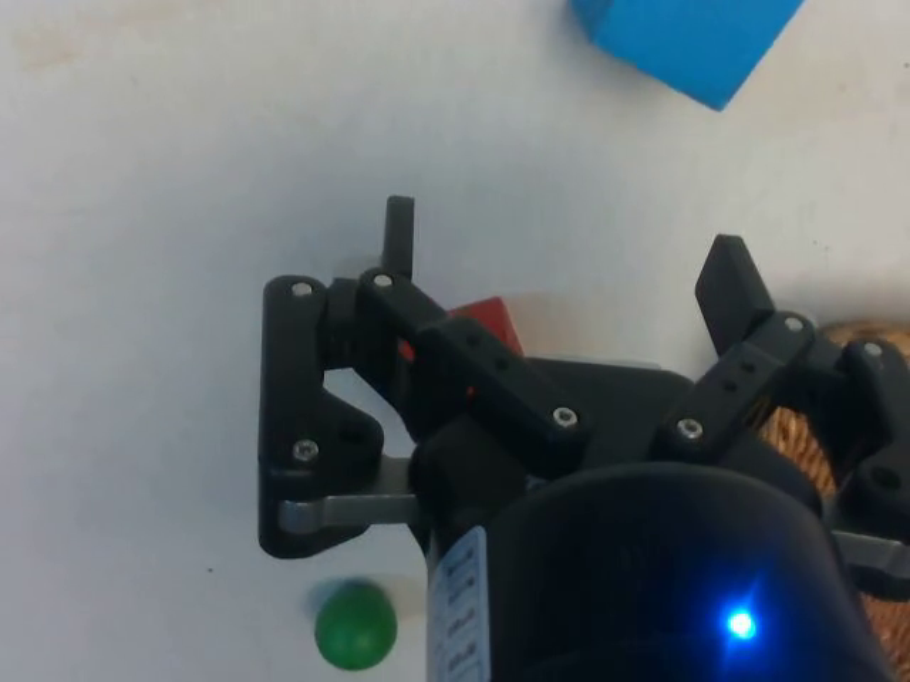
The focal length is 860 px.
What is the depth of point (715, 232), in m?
0.35
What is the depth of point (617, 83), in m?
0.31
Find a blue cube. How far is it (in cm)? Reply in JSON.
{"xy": [703, 46], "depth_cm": 25.4}
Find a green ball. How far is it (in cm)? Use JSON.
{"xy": [356, 624], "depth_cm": 45.0}
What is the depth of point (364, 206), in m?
0.34
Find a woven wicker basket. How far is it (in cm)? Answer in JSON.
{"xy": [785, 432], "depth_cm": 36.1}
